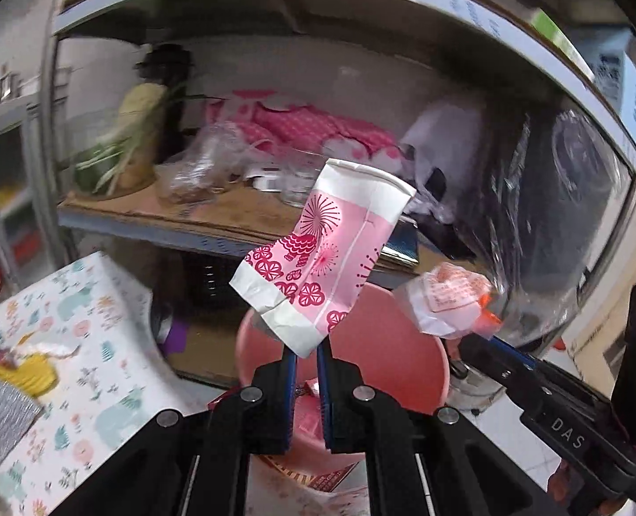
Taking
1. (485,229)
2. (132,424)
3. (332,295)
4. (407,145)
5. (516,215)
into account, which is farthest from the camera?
(407,145)

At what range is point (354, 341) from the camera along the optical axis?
370 millimetres

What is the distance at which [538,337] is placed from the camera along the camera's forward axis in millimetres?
394

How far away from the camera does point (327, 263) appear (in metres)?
0.11

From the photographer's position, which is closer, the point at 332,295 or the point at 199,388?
the point at 332,295

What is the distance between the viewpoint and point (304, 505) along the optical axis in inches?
5.08

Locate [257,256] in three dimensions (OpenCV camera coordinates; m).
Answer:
(-0.026, -0.001, 0.118)

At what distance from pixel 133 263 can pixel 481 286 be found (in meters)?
0.59

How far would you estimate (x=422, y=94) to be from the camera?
53.9cm

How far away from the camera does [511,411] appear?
684 mm

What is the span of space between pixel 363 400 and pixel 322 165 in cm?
35.8

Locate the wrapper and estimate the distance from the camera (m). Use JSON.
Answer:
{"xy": [447, 301], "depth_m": 0.146}

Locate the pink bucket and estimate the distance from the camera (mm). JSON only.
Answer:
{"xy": [381, 363], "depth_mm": 356}

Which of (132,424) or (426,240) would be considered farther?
(426,240)

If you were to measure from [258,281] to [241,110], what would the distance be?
56.9cm

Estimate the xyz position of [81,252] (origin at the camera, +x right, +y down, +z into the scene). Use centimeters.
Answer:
(-51.5, -2.2, 42.9)

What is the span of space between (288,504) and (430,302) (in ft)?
0.55

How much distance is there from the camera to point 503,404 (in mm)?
707

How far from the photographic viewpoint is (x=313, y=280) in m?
0.11

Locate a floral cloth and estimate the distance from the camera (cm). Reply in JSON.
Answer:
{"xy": [89, 372], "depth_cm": 17.2}
